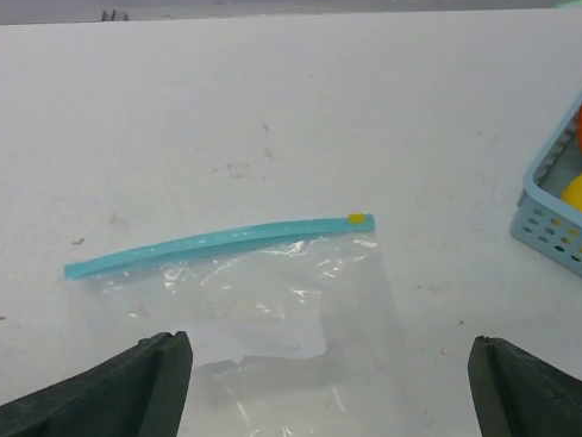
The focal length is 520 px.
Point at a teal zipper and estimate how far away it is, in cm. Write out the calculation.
Pixel: (251, 238)
Endpoints: (64, 268), (372, 218)
Size in the image = √((372 − 64)² + (268 − 218)²) = 312 px
Actual size ≈ 27.7 cm
Distance from the camera = focal length × actual size ÷ size in the image = 520 × 27.7 ÷ 312 = 46.2 cm
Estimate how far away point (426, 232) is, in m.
0.461
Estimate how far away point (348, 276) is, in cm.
44.7
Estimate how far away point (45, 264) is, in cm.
46.2
